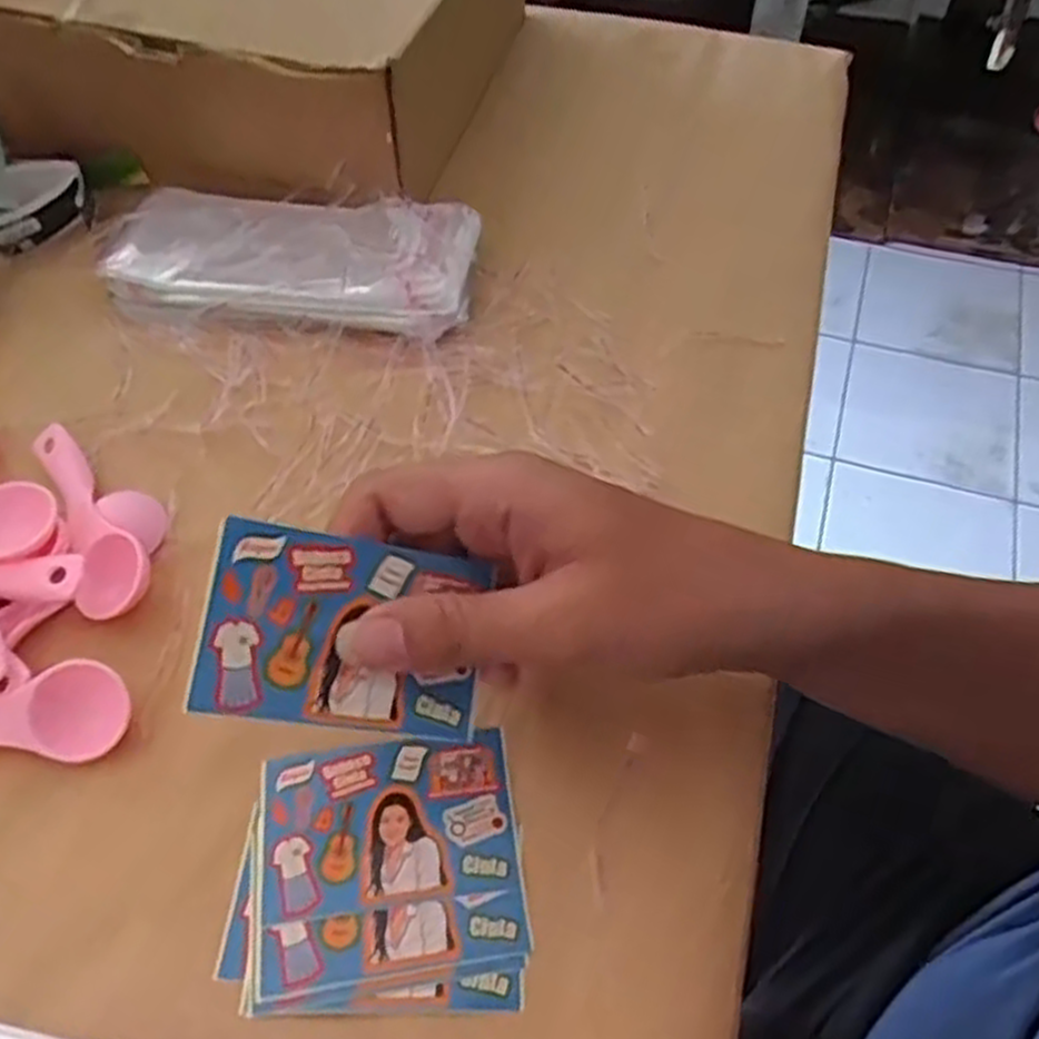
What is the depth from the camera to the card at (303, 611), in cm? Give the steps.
Opposite edges: (199, 632), (475, 675)
Physical size parallel to the image plane ~ 8.9 cm
Apparent size = sqrt((475 - 199)**2 + (675 - 632)**2) = 279 px
Focal length ~ 890 px
Distance from the camera = focal length * physical size / apparent size = 890 * 8.9 / 279 = 28.4 cm
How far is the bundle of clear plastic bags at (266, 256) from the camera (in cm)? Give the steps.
Opposite edges: (107, 237), (469, 277)
Physical size parallel to the image plane ~ 19.4 cm
Apparent size = sqrt((469 - 107)**2 + (277 - 237)**2) = 364 px
Distance from the camera = focal length * physical size / apparent size = 890 * 19.4 / 364 = 47.4 cm
